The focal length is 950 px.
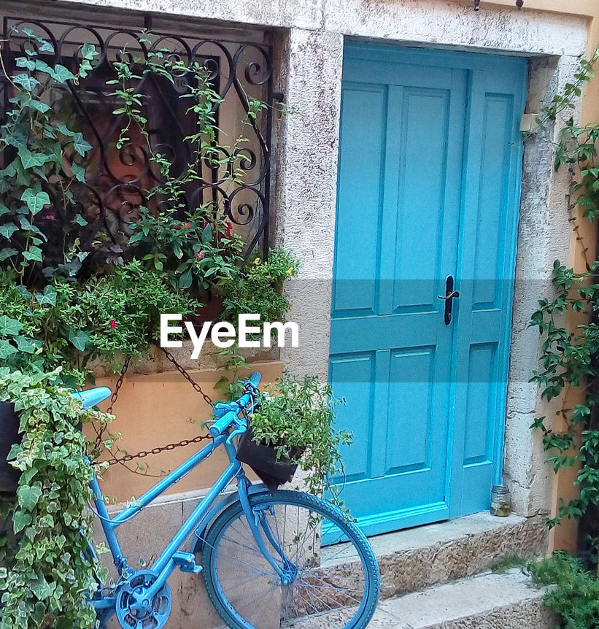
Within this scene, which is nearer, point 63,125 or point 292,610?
point 63,125

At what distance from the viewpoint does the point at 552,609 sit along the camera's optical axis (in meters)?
4.77

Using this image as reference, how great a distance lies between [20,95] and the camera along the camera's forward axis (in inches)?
134

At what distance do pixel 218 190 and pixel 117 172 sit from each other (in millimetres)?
440

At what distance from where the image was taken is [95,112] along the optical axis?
3706 millimetres

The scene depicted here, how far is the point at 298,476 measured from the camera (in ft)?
13.8

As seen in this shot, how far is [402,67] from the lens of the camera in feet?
15.1

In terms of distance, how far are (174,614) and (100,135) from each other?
196cm

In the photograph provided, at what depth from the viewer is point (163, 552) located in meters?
3.57

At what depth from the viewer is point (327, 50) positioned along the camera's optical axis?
4087 mm

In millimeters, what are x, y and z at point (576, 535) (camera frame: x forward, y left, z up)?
(5252, -1519, -1215)

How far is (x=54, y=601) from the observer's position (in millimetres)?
2922

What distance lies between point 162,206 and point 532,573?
2697 mm

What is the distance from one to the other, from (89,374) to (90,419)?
0.30m

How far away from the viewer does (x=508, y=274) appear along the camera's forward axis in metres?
5.09

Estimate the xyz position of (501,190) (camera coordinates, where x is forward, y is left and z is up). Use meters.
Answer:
(5.04, -1.06, 0.65)

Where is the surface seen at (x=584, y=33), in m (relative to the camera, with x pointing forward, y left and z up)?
(4.94, -1.45, 1.43)

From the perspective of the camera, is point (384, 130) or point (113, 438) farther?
point (384, 130)

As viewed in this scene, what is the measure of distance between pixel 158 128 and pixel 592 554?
3.25m

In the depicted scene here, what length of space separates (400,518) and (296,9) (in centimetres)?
252
